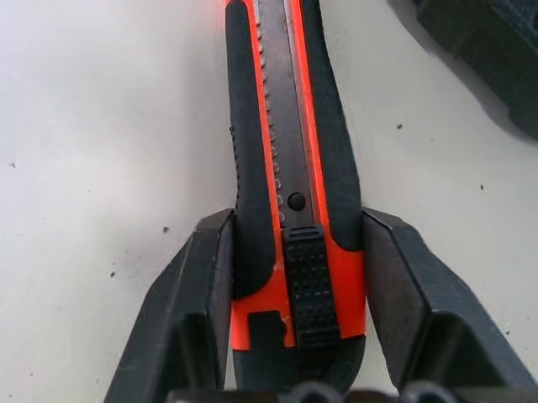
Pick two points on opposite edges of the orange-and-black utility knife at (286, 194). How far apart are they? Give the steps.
Actual size ≈ 3.4 cm
Edge pixels: (238, 195), (359, 193)
Apparent size = √((359 - 238)² + (195 - 193)²) = 121 px
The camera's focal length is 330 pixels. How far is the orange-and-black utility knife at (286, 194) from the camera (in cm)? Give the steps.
Depth = focal length · actual size / apparent size = 330 · 3.4 / 121 = 9.3 cm
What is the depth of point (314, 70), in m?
0.097
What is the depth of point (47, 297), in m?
0.099
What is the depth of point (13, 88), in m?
0.105
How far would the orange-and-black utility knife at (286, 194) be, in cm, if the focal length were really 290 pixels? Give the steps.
Depth = focal length · actual size / apparent size = 290 · 3.4 / 121 = 8.1 cm
